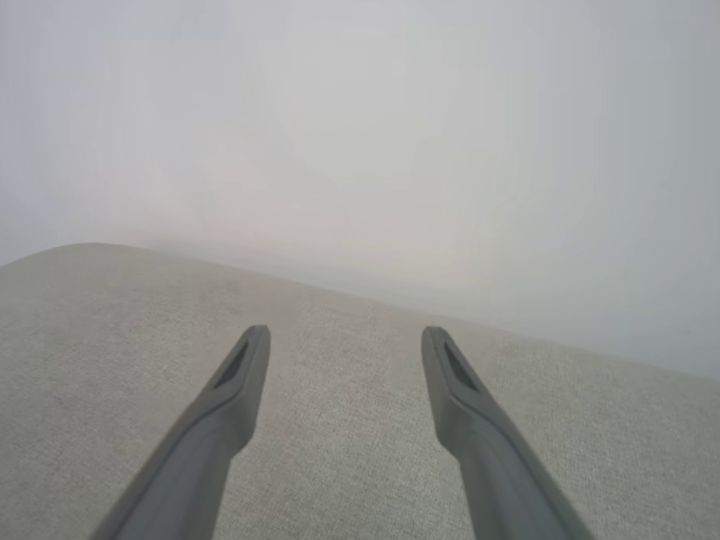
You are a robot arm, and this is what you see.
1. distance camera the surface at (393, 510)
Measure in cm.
20.8
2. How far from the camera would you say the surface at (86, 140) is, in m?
0.635
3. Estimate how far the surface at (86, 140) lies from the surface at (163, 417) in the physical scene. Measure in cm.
60.7
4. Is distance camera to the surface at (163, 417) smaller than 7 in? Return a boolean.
false
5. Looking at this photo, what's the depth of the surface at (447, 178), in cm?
46.1
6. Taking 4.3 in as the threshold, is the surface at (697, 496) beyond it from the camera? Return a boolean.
true
